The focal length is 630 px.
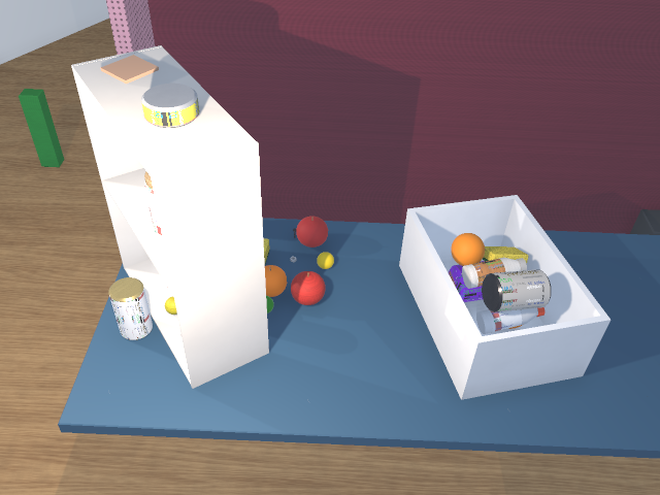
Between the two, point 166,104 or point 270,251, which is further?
point 270,251

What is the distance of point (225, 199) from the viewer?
37.98 inches

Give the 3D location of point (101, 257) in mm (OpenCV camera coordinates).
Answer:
(-1018, 44, 2794)

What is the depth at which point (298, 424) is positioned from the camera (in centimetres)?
114.9

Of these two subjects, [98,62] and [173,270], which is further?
[98,62]

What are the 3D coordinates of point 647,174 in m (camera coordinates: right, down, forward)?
(0.960, -0.220, 1.897)

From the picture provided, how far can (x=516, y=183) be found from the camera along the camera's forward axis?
193.1 cm

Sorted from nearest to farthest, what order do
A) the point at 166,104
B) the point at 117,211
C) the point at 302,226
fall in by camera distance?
the point at 166,104, the point at 117,211, the point at 302,226

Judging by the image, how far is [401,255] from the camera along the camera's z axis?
144.3 centimetres

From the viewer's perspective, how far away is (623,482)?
6.816 ft

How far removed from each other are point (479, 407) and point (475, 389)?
3.6 centimetres

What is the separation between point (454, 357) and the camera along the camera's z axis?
120.7 cm

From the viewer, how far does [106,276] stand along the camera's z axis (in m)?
2.70

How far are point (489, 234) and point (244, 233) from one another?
66.4 cm

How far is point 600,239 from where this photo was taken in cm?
156.6

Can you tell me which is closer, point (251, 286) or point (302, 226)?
point (251, 286)

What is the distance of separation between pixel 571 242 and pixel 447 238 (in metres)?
0.35

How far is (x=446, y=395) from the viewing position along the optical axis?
1.21 metres

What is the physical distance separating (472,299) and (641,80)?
0.85m

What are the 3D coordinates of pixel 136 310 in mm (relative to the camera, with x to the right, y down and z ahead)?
(-379, 124, 1228)

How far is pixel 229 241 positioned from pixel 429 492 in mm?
1375

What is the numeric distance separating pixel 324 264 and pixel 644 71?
1.02 meters

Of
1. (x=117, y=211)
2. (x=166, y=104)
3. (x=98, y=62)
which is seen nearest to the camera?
(x=166, y=104)
